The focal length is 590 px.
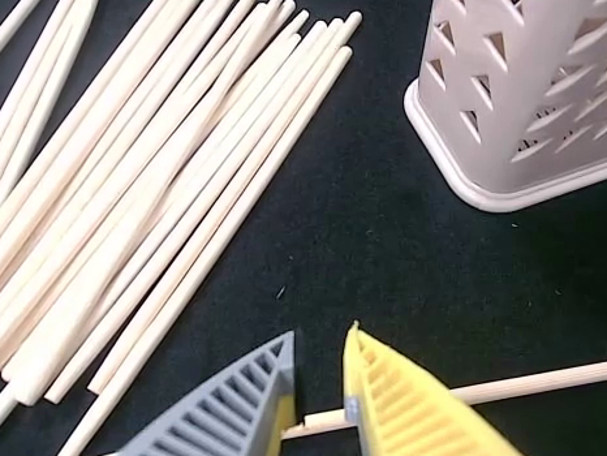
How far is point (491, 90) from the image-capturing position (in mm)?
181

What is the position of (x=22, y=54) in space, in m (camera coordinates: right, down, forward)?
(-0.118, -0.073, 0.259)

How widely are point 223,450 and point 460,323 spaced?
4.85 inches

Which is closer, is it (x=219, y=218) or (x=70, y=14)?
(x=219, y=218)

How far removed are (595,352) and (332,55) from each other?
0.156 metres

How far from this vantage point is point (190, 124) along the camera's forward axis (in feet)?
0.767

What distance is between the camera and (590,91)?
0.175 metres

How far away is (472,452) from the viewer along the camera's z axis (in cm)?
8.9

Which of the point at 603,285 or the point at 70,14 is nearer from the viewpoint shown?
the point at 603,285

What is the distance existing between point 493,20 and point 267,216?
0.326ft

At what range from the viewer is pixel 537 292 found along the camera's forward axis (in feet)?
0.658

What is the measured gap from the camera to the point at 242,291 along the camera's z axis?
202mm

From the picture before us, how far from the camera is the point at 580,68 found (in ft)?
0.538

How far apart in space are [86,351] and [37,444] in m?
0.030

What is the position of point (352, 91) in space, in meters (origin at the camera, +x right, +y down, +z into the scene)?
(0.020, -0.057, 0.249)

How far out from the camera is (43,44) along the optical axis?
0.847 ft

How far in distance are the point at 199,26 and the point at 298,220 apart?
0.107 meters

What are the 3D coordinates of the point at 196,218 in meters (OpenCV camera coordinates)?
(-0.038, -0.003, 0.213)

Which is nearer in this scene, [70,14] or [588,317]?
[588,317]

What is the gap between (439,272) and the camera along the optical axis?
0.672 ft

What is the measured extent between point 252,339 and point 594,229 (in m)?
0.130
